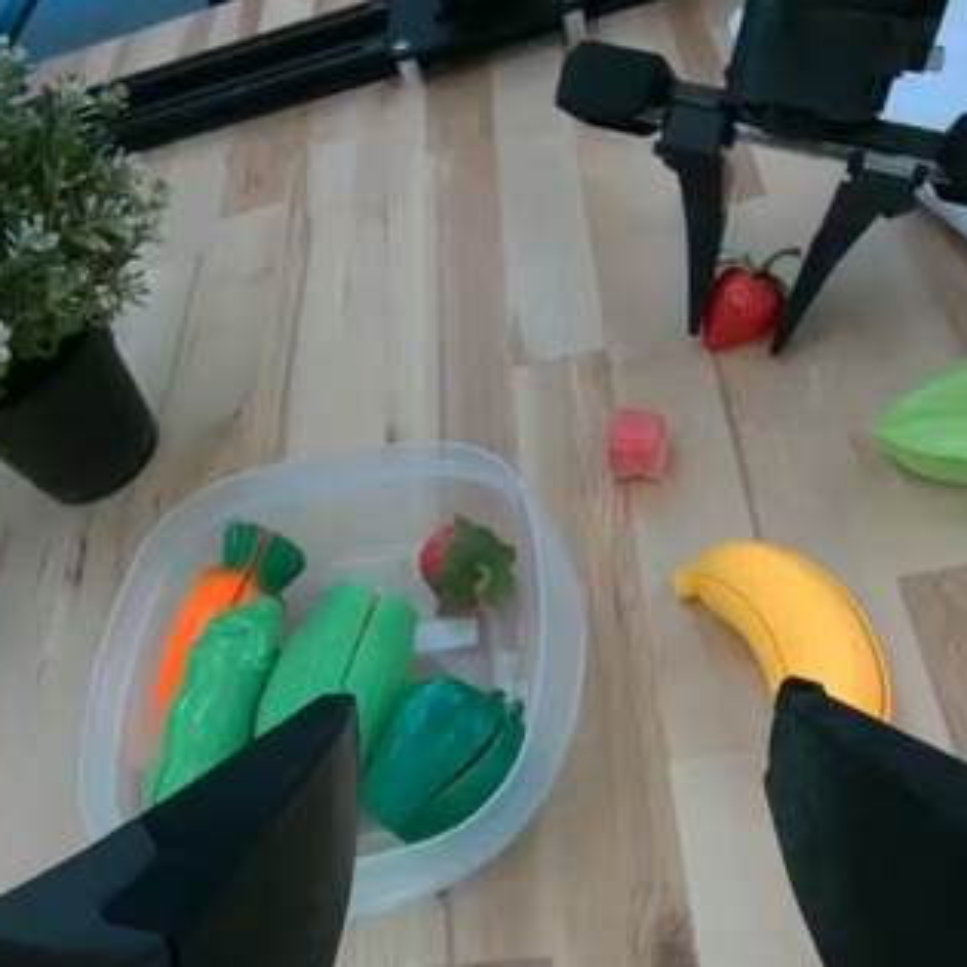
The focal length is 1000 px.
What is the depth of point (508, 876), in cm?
32.4
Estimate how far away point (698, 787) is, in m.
0.32
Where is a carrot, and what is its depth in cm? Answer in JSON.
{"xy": [204, 606], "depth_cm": 36.7}
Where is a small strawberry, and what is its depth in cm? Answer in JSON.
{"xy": [462, 557], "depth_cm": 35.9}
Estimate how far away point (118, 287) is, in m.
0.39
